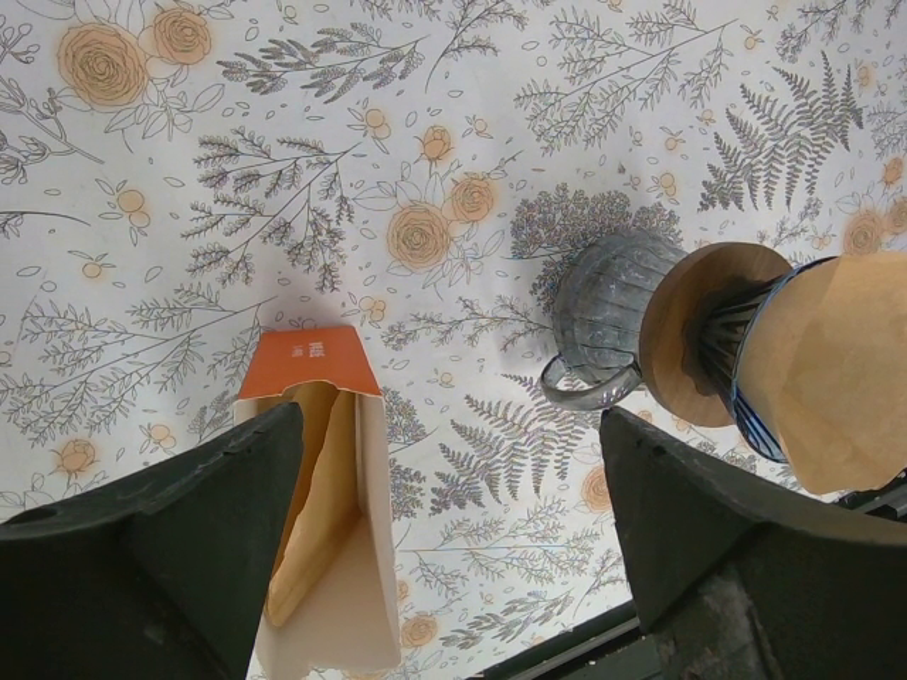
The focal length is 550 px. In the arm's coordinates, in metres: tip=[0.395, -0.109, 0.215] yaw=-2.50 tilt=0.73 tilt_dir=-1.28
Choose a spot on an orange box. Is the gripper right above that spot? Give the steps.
Orange box: pixel (337, 541)
Going straight down, the gripper lands at: (354, 315)
Offset right in the picture: about -0.019 m
Offset up in the picture: about -0.121 m
Picture right, in the arm's axes = (cos(yaw), sin(yaw)) = (cos(-2.50), sin(-2.50)) = (-0.801, -0.598)
Picture up, in the arm's axes = (-sin(yaw), cos(yaw)) = (0.598, -0.801)
Move = offset right * picture right + offset up * picture up = -0.019 * (-0.801, -0.598) + (-0.121) * (0.598, -0.801) = (-0.057, 0.108) m
Target = tip + move = (0.395, -0.109) + (-0.057, 0.108) = (0.338, -0.001) m
Length of the move = sqrt((-0.057)^2 + 0.108^2) = 0.122 m
Lined up (within 0.02 m)? 0.122 >= 0.02, so no
